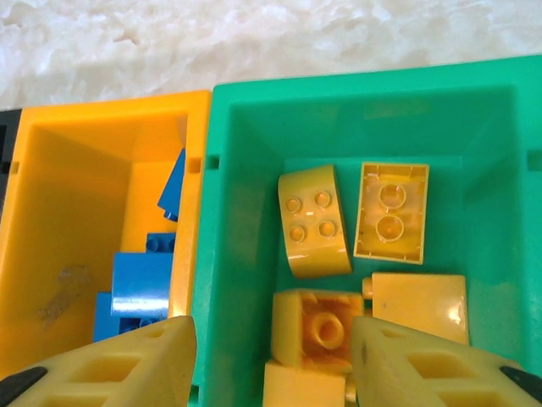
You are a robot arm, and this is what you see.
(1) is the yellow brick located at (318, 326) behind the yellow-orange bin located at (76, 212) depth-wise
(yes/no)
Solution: No.
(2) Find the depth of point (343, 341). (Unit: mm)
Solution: Around 152 mm.
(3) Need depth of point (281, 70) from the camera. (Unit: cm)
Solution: Around 22.2 cm.
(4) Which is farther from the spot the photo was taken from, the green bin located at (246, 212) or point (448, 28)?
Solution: Point (448, 28).
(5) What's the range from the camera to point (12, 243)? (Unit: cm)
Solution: Around 16.9 cm.
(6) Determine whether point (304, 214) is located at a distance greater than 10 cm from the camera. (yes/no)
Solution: Yes.
